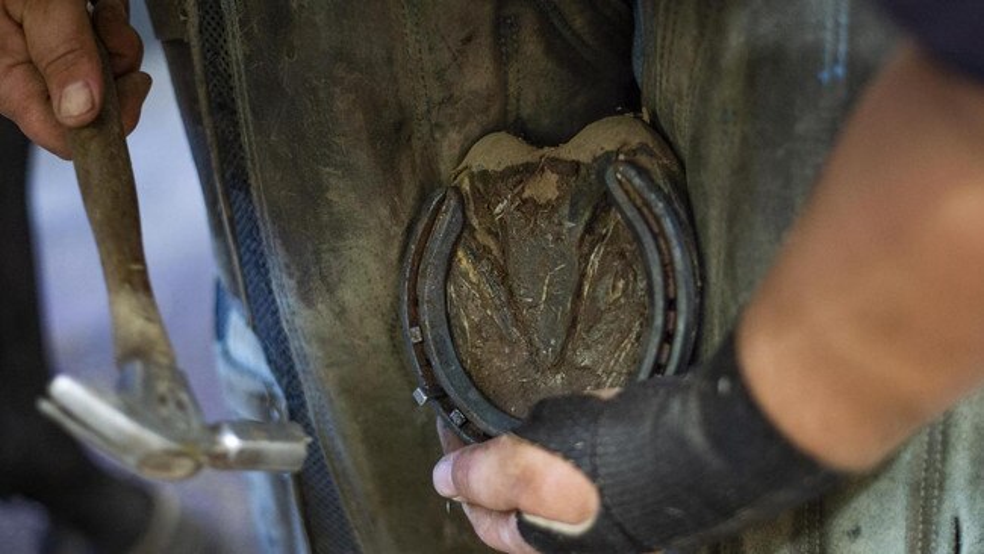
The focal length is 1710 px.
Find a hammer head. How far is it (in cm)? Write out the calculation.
Pixel: (168, 426)
Edge pixels: (38, 401), (305, 456)
Size in the image = √((305 − 38)² + (456 − 401)²) = 273 px
Actual size ≈ 10.8 cm
Depth = focal length × actual size ÷ size in the image = 1710 × 10.8 ÷ 273 = 67.6 cm
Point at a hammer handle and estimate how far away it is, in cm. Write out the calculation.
Pixel: (120, 229)
Edge pixels: (99, 41), (144, 359)
Size in the image = √((144 − 99)² + (359 − 41)²) = 321 px
Actual size ≈ 14.9 cm
Depth = focal length × actual size ÷ size in the image = 1710 × 14.9 ÷ 321 = 79.4 cm
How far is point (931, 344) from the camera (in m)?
0.614
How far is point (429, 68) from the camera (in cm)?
88.1
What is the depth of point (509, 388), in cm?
89.1
